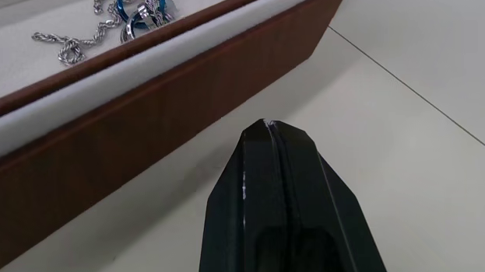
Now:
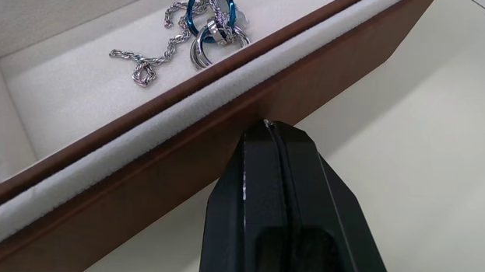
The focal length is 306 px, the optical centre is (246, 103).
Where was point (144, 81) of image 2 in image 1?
[71, 62]
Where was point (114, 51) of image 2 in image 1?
[37, 34]
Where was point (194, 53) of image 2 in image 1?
[124, 38]
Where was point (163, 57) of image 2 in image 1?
[93, 39]
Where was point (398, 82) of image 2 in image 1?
[309, 67]
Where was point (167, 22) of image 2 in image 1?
[97, 9]
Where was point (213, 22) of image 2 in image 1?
[144, 7]
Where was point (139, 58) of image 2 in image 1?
[67, 39]
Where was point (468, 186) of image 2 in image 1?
[369, 142]
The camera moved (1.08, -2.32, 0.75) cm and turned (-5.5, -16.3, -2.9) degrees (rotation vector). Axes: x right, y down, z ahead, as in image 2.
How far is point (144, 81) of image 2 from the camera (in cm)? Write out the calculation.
In image 1: (71, 62)
Lens distortion: small
With the camera's turn undone = (71, 62) rotated by (5.5, 16.3, 2.9) degrees = (173, 32)
Parallax in y = 32 - 81 = -49 px
Pixels from centre = 32 - 103 = -71 px
Depth = (focal length * move down - pixels from centre * move ahead) / parallax = (306 * (-2.32) - (-71) * 0.75) / (-49) = (-709.92 - (-53.25)) / (-49) = -656.67 / (-49) = 13.4 cm
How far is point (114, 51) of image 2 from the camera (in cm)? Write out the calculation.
In image 1: (37, 34)
Lens distortion: small
With the camera's turn undone = (37, 34) rotated by (5.5, 16.3, 2.9) degrees = (147, 6)
Parallax in y = 6 - 51 = -45 px
Pixels from centre = 6 - 103 = -97 px
Depth = (focal length * move down - pixels from centre * move ahead) / parallax = (306 * (-2.32) - (-97) * 0.75) / (-45) = (-709.92 - (-72.75)) / (-45) = -637.17 / (-45) = 14.2 cm
